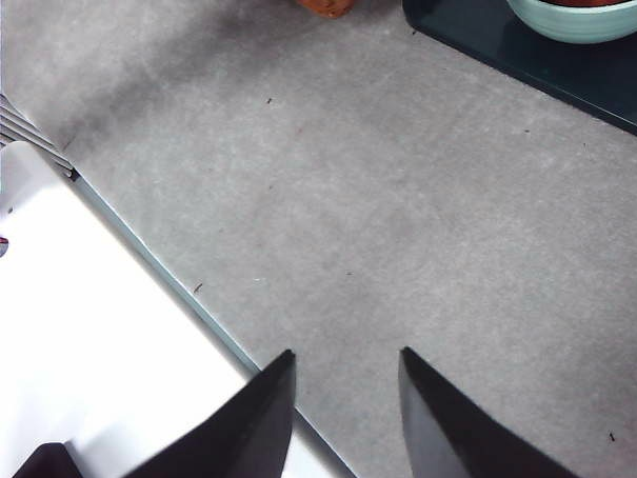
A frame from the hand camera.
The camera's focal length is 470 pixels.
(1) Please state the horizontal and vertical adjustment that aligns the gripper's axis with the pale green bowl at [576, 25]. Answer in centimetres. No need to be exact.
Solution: 12 cm to the right; 9 cm up
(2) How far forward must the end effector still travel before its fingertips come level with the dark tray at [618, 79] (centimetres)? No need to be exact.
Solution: about 20 cm
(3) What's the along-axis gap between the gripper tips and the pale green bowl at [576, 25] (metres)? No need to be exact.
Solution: about 0.17 m
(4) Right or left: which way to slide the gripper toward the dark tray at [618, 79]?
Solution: right
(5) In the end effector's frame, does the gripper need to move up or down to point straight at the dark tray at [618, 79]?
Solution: up
